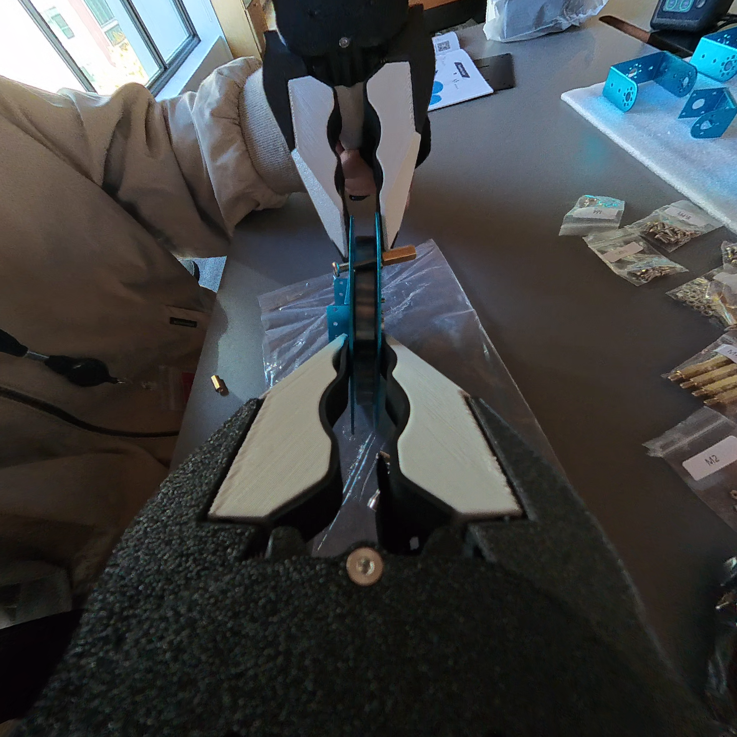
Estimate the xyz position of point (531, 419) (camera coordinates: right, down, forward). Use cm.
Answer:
(10.2, 3.2, 19.3)

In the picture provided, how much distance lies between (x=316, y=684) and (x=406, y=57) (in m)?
0.241

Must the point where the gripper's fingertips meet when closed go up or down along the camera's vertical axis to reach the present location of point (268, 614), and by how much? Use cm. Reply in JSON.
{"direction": "down", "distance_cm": 5.2}

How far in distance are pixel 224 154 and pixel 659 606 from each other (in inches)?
18.16

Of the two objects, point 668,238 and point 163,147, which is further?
point 163,147

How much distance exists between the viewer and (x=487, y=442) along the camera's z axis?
7.9 centimetres

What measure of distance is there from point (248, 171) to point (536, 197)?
293 millimetres

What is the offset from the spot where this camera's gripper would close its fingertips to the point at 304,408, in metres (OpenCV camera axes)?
(-0.018, 0.027, -0.062)

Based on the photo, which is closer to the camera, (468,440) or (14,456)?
(468,440)

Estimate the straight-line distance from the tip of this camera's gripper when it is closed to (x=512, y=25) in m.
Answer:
0.690

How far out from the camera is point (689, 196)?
0.858 ft

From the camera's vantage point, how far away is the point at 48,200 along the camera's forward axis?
0.293 m

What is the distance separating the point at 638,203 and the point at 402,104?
0.803 ft

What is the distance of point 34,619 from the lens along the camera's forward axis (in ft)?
0.932

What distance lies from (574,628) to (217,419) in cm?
24.6

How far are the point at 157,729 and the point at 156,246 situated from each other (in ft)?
1.547

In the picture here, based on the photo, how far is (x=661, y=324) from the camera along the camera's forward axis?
20.8 cm

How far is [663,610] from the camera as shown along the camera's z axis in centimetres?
13.7

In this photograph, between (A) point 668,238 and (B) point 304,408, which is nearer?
(B) point 304,408

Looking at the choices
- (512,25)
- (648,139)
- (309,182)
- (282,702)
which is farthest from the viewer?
(512,25)

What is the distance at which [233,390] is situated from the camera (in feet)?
0.829

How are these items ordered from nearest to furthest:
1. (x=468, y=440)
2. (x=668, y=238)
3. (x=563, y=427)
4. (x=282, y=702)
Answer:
1. (x=282, y=702)
2. (x=468, y=440)
3. (x=563, y=427)
4. (x=668, y=238)

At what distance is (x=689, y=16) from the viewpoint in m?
0.404

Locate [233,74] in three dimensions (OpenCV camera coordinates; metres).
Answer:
(-0.126, -0.276, 0.290)

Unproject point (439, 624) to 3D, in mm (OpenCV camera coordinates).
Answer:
(10, 37, 45)

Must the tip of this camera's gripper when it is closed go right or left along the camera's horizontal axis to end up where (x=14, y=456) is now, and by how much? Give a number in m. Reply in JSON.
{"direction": "left", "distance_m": 0.292}

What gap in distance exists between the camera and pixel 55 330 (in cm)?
29.9
